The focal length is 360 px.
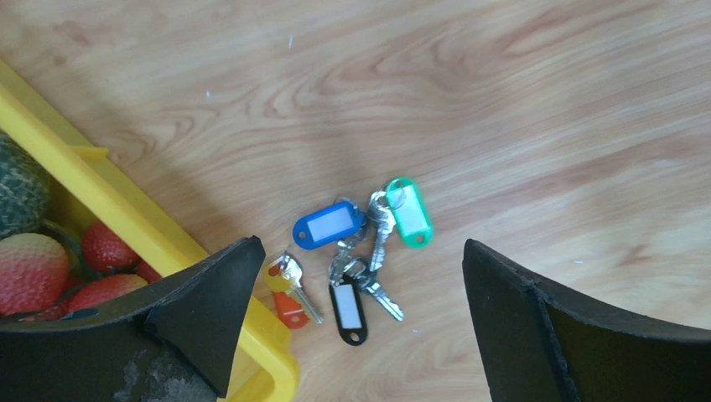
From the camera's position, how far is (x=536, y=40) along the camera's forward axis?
22.8 centimetres

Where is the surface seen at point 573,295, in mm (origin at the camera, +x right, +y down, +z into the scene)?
(54, 23, 91)

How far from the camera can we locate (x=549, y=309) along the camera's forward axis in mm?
83

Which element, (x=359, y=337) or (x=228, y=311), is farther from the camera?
(x=359, y=337)

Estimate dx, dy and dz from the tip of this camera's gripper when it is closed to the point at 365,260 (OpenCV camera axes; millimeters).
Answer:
(4, 20, 93)

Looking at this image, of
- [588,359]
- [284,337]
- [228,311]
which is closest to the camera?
[588,359]

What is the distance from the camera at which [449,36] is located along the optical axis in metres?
0.229

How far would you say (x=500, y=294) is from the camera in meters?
0.109

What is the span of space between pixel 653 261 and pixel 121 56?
0.377m

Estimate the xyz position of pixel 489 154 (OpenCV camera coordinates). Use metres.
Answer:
(0.082, -0.032, 0.235)

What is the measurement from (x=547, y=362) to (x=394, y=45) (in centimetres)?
20.4

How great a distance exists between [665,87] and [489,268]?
209 mm

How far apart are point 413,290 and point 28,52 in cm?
30.2

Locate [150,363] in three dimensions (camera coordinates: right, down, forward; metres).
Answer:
(-0.044, 0.033, 0.074)

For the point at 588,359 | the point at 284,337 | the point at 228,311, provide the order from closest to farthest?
1. the point at 588,359
2. the point at 228,311
3. the point at 284,337

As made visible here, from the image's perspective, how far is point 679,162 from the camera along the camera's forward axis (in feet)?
0.757

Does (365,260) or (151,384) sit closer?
(151,384)

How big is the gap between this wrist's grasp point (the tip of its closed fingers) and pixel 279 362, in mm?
85

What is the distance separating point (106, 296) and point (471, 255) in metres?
0.179

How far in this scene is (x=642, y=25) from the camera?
225 mm

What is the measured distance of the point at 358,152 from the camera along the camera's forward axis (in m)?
0.237

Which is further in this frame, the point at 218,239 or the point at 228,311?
the point at 218,239

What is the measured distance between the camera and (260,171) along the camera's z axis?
24.1 cm

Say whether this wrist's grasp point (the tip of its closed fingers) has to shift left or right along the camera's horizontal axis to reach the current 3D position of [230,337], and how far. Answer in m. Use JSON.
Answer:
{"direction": "left", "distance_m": 0.042}

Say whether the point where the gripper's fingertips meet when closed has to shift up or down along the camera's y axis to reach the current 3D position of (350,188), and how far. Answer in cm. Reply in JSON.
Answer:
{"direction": "up", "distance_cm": 2.8}

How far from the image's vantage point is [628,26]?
0.738ft
